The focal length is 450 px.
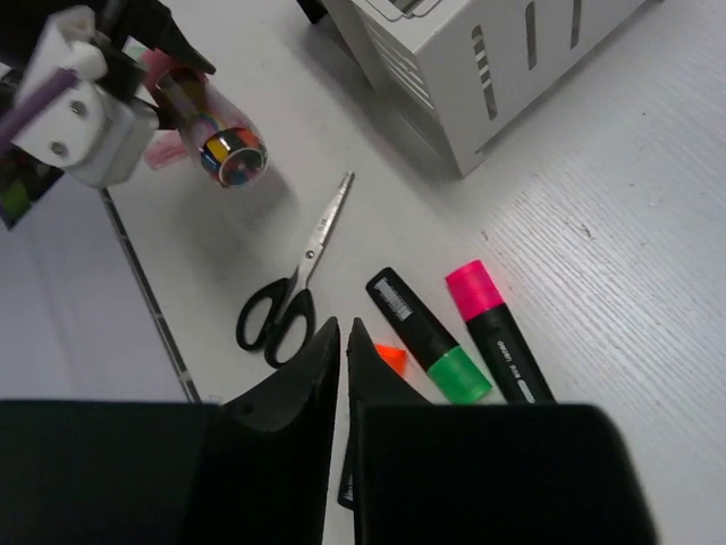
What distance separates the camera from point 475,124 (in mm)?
265

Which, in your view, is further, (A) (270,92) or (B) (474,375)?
(A) (270,92)

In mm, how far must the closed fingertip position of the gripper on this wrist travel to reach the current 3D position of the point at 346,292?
176

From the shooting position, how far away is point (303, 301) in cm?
33.1

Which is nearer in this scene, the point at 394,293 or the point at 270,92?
the point at 394,293

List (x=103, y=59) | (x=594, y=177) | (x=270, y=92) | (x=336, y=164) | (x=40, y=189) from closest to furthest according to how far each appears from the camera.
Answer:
(x=103, y=59) < (x=594, y=177) < (x=336, y=164) < (x=270, y=92) < (x=40, y=189)

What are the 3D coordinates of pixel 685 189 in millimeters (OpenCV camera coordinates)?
(189, -53, 258)

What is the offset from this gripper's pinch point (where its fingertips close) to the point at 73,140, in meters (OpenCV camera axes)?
(-0.117, -0.075, 0.037)

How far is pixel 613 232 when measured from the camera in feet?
0.879

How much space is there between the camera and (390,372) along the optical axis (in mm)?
100

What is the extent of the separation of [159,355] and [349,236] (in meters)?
0.195

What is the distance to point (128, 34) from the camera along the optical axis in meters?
0.224

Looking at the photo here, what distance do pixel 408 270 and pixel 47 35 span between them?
22.7 centimetres

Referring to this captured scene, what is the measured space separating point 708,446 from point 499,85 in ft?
0.730

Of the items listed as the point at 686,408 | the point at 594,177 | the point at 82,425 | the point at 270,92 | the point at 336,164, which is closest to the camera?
the point at 82,425

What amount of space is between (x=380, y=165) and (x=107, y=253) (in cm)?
28.2

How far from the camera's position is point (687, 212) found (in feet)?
0.837

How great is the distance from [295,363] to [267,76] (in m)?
0.367

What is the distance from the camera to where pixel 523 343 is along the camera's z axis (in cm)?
26.4

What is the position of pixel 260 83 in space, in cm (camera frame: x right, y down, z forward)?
(-9.4, -17.8, 40.3)

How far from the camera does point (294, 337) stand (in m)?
0.333

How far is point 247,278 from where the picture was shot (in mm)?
361

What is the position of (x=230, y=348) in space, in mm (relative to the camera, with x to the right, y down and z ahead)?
(-105, 55, 353)

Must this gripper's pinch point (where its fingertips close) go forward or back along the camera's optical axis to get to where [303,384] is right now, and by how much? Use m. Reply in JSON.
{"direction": "back", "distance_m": 0.059}

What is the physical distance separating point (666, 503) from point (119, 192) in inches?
19.69

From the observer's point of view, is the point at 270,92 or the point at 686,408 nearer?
the point at 686,408

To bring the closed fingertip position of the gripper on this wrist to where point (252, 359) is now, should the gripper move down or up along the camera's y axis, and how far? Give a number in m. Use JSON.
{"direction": "down", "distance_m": 0.045}
